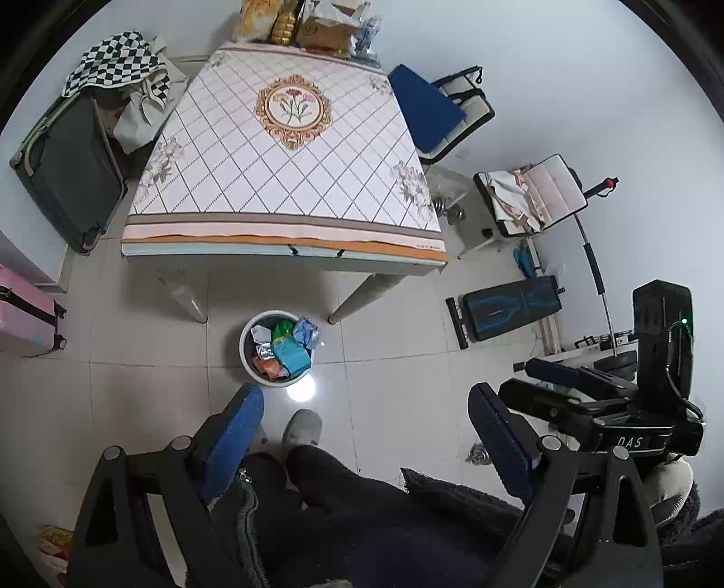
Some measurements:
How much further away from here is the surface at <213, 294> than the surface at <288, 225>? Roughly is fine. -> 0.57m
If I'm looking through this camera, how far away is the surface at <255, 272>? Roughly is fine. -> 1.16m
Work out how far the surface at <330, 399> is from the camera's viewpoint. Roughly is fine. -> 1.13m
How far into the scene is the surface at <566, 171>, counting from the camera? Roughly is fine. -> 1.27m
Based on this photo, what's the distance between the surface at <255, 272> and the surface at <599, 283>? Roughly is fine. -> 1.97m
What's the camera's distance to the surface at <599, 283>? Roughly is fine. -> 1.30m
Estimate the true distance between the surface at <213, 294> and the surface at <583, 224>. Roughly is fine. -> 2.31m
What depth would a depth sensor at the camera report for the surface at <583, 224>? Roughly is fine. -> 1.49m
